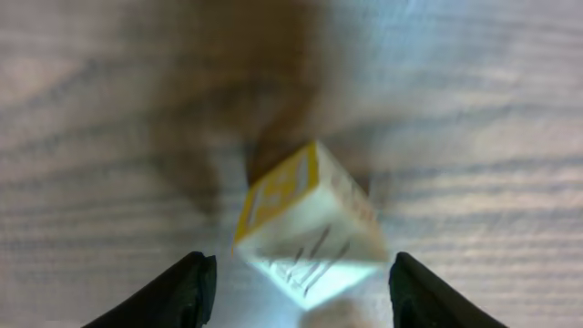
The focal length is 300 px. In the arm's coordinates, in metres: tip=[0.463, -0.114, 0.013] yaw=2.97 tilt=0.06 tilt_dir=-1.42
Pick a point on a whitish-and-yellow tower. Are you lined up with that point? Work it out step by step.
Whitish-and-yellow tower: at (310, 227)
Going straight down, the gripper lands at: (289, 269)
Offset right in the image ≈ 0.006 m
Offset up in the image ≈ 0.026 m
Image right, in the arm's axes = (cos(yaw), sin(yaw)) = (cos(2.97), sin(2.97)) = (-0.985, 0.171)
Image up, in the arm's axes = (-sin(yaw), cos(yaw)) = (-0.171, -0.985)
Move = offset right * image right + offset up * image up = 0.006 * (-0.985, 0.171) + 0.026 * (-0.171, -0.985) = (-0.010, -0.025) m
Goal = tip + move = (0.463, -0.114) + (-0.010, -0.025) = (0.453, -0.139) m
Distance to move = sqrt((-0.010)^2 + (-0.025)^2) = 0.027 m
Lined up (within 0.02 m)? 0.027 >= 0.02, so no
